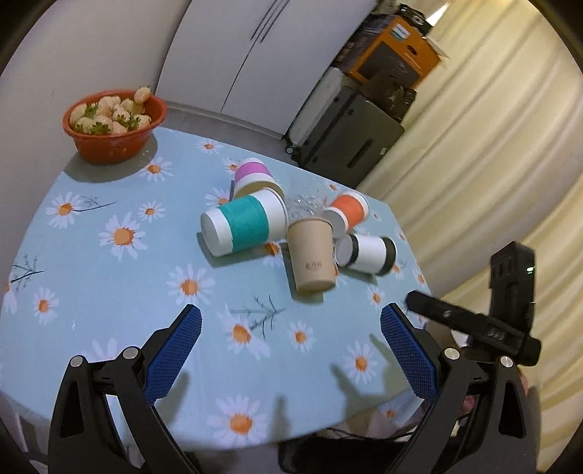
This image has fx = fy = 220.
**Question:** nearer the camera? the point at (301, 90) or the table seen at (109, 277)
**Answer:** table seen at (109, 277)

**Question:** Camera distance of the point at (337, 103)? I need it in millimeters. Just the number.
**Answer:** 1101

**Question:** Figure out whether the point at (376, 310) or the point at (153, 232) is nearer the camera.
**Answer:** point at (153, 232)

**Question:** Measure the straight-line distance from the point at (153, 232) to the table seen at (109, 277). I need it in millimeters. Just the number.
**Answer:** 82

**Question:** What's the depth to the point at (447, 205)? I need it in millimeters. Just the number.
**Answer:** 878

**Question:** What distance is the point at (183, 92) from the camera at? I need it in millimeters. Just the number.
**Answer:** 1112

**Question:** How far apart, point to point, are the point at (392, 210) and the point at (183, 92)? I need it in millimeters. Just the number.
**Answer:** 1515

